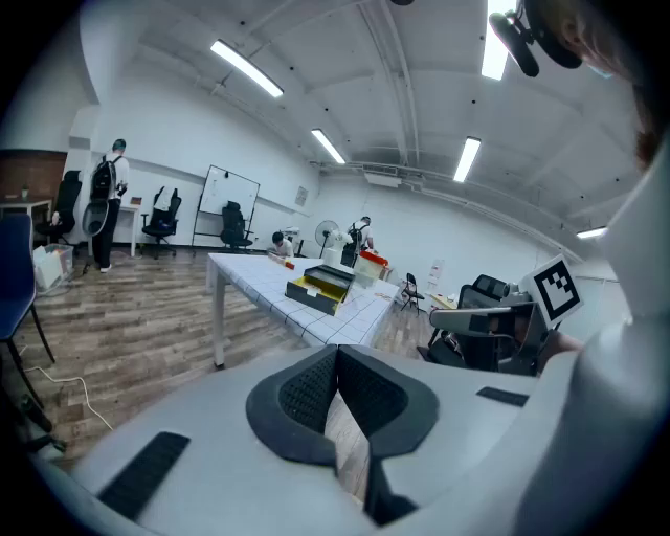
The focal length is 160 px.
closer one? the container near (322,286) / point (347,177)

the container near (322,286)

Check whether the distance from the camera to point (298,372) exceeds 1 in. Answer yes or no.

yes

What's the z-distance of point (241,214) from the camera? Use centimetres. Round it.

293 cm

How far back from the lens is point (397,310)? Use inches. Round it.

124 in

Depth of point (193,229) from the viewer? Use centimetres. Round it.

247 cm

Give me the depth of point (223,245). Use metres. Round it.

3.13 m

